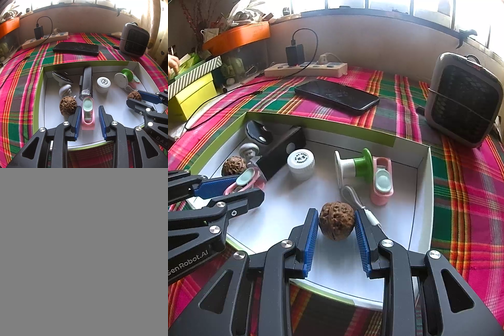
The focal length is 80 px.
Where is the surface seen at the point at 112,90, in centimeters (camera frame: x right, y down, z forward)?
(6.0, 1.2, 15.7)

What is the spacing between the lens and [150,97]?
0.109 m

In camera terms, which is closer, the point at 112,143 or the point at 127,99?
the point at 112,143

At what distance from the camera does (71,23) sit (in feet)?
1.280

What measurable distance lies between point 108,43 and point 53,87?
13.07 inches

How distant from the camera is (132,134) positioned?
5.5 cm

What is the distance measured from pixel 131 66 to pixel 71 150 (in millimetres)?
225

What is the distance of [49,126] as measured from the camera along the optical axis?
105 mm

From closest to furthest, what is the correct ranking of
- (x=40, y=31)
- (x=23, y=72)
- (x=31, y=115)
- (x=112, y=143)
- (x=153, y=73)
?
(x=112, y=143) → (x=31, y=115) → (x=23, y=72) → (x=153, y=73) → (x=40, y=31)

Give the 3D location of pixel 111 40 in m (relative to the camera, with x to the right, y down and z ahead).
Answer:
(0.144, -0.236, 0.368)

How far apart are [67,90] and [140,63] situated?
287mm

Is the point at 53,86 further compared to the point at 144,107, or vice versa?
the point at 53,86

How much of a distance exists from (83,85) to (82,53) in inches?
5.96

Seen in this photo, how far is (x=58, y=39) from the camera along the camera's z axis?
0.321 metres

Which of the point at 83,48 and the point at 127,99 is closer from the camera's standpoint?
the point at 127,99

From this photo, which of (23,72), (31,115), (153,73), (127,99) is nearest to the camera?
(31,115)

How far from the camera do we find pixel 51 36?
0.310 meters

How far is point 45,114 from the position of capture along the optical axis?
4.63 inches

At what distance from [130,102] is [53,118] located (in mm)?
133

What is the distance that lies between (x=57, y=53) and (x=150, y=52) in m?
0.531

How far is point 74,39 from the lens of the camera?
0.344 metres

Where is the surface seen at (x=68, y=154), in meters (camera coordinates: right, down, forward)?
(-0.026, 0.104, 0.081)

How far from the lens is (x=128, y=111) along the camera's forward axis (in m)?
0.126
